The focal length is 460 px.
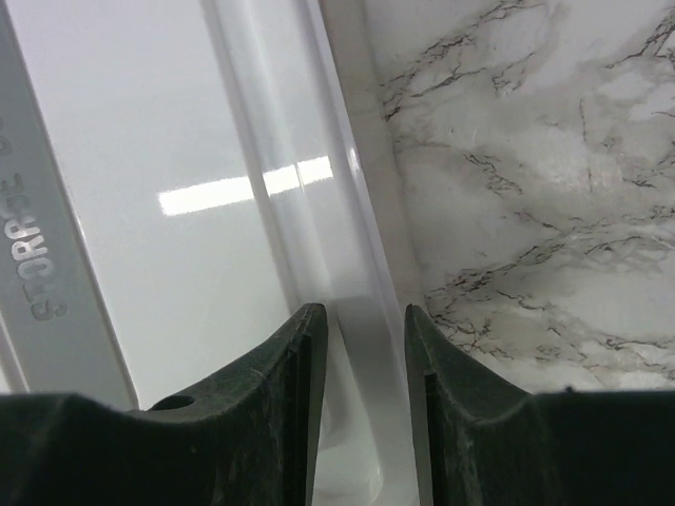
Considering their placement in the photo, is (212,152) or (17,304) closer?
(212,152)

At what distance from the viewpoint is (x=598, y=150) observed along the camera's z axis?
0.247m

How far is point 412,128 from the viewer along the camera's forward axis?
0.291 m

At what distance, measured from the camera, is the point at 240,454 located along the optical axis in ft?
0.203

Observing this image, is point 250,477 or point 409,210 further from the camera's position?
point 409,210

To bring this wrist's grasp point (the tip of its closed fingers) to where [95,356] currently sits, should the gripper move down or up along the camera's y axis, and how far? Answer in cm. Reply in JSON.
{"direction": "down", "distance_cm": 2.2}

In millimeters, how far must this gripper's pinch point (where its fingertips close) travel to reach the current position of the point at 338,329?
10

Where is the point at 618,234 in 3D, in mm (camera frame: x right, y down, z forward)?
(161, -11, 246)

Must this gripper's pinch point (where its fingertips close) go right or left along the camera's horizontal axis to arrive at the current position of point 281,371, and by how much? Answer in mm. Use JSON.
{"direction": "left", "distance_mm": 20}

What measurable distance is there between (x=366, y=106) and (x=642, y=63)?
16.2cm

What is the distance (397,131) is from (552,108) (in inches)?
3.74

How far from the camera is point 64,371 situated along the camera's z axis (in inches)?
7.87

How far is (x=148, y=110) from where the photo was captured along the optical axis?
0.566ft

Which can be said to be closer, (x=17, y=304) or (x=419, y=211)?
(x=17, y=304)

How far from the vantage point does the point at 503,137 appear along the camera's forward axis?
26.8cm

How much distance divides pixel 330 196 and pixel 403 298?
168mm

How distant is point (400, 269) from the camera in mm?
302

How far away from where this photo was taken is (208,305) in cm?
16.9

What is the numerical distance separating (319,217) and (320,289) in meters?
0.023

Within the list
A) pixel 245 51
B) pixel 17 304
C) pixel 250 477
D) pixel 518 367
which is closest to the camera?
pixel 250 477

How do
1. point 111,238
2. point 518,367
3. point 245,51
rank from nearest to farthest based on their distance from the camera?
point 245,51, point 111,238, point 518,367

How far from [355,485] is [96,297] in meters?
0.123

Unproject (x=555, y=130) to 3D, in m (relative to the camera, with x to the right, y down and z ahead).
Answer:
(0.127, -0.072, 0.255)

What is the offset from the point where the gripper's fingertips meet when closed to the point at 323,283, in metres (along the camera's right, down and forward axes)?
(-0.013, -0.010, 0.003)

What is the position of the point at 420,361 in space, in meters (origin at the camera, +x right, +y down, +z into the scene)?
(0.018, 0.023, 0.098)

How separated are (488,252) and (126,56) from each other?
21.3 centimetres

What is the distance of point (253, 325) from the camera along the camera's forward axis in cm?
16.3
